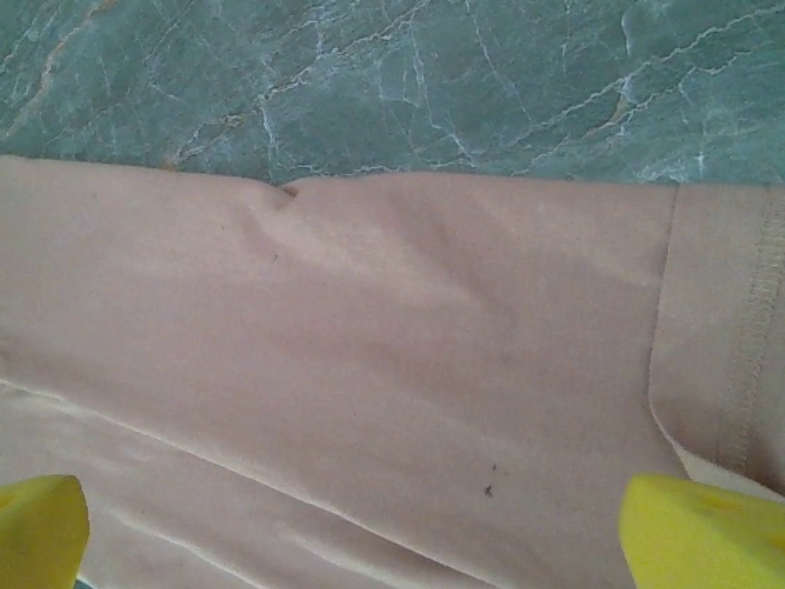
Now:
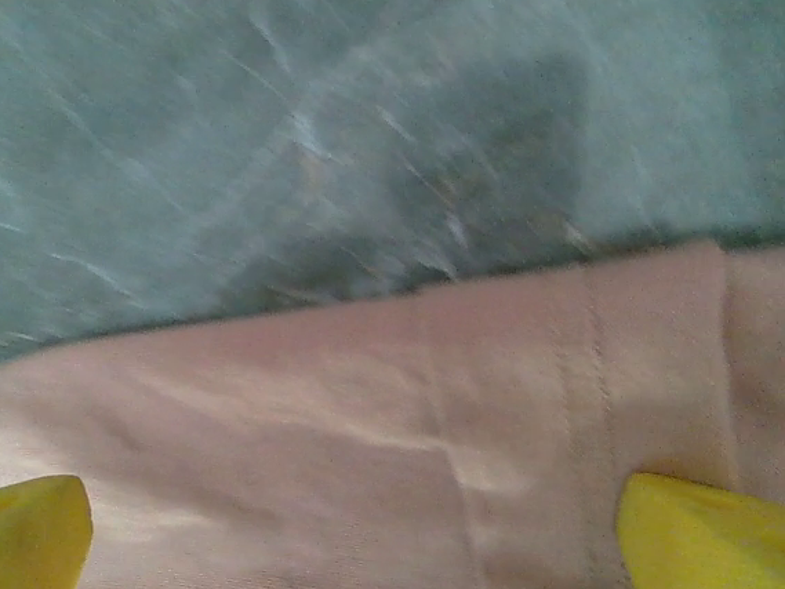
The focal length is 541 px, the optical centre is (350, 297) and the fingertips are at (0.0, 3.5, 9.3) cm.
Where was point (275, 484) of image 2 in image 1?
[522, 290]
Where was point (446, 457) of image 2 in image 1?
[657, 290]
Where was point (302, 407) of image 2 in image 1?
[573, 237]
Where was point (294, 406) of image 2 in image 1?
[569, 235]
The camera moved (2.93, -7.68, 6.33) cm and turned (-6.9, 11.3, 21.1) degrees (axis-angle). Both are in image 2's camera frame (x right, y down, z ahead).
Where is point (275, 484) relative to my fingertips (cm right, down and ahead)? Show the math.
Match in image 1: (522, 290)
Lens distortion: small
Corrected for the turn = (522, 290) rotated by (6.9, -11.3, -21.1) degrees = (389, 186)
Parallax in y = 186 - 484 = -298 px
Pixels from centre = 186 - 297 = -111 px
Depth = (focal length * move down - pixels from centre * move ahead) / parallax = (541 * (-7.68) - (-111) * 6.33) / (-298) = (-4154.88 - (-702.63)) / (-298) = -3452.25 / (-298) = 11.6 cm
Right of the camera = (x - centre x) * depth / focal length = (275 - 350) * 11.6 / 541 = -1.6 cm
Down from the camera = (y - centre y) * depth / focal length = (484 - 297) * 11.6 / 541 = 4.0 cm
From the fingertips = (right, down, depth) - fingertips = (-1.6, 4.0, 11.6) - (0.0, 3.5, 9.3) = (-1.6, 0.5, 2.3) cm
Would the fingertips close on that exact spot? no
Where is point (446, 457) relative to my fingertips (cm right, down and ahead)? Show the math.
Match in image 1: (657, 290)
Lens distortion: small
Corrected for the turn = (657, 290) rotated by (6.9, -11.3, -21.1) degrees = (503, 144)
Parallax in y = 144 - 457 = -313 px
Pixels from centre = 144 - 297 = -153 px
Depth = (focal length * move down - pixels from centre * move ahead) / parallax = (541 * (-7.68) - (-153) * 6.33) / (-313) = (-4154.88 - (-968.49)) / (-313) = -3186.39 / (-313) = 10.2 cm
Right of the camera = (x - centre x) * depth / focal length = (446 - 350) * 10.2 / 541 = 1.8 cm
Down from the camera = (y - centre y) * depth / focal length = (457 - 297) * 10.2 / 541 = 3.0 cm
From the fingertips = (right, down, depth) - fingertips = (1.8, 3.0, 10.2) - (0.0, 3.5, 9.3) = (1.8, -0.5, 0.9) cm
Would the fingertips close on that exact spot? maybe
